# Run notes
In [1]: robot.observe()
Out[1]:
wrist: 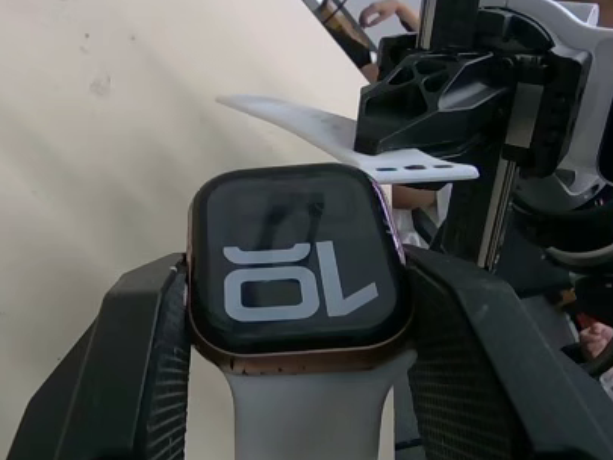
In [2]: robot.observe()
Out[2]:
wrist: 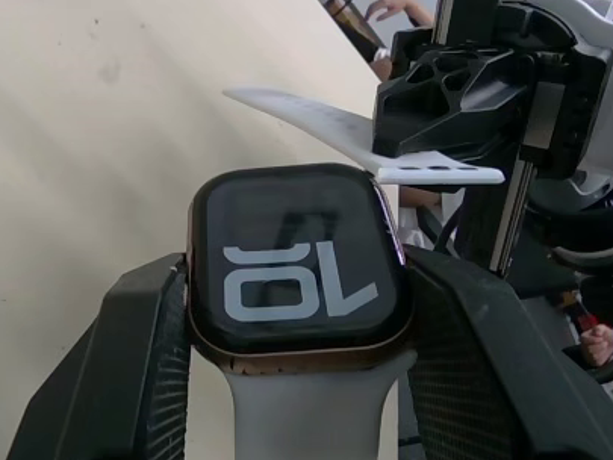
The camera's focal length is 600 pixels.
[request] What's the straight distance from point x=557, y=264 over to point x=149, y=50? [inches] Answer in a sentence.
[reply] From point x=557, y=264 to point x=149, y=50 it is 10.5 in.
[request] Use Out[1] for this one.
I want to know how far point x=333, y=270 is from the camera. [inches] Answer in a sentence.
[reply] Point x=333, y=270 sits 3.7 in from the camera.
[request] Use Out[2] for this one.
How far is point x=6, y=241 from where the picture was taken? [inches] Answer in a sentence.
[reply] The distance from the camera to point x=6, y=241 is 6.4 in.
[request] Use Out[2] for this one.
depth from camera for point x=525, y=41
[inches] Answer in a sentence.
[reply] Point x=525, y=41 appears at a camera distance of 6.9 in.
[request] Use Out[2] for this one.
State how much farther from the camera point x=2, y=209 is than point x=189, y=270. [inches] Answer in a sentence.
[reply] The depth gap between point x=189, y=270 and the farther point x=2, y=209 is 2.8 in.
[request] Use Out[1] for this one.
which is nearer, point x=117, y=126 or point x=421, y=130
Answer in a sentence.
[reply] From the camera's viewpoint, the closer of point x=117, y=126 and point x=421, y=130 is point x=421, y=130.
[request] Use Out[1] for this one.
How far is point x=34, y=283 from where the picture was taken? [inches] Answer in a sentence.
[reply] Relative to the camera, point x=34, y=283 sits at a depth of 6.6 in.
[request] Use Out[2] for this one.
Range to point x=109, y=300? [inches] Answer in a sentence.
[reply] From where the picture was taken, point x=109, y=300 is about 3.2 in away.
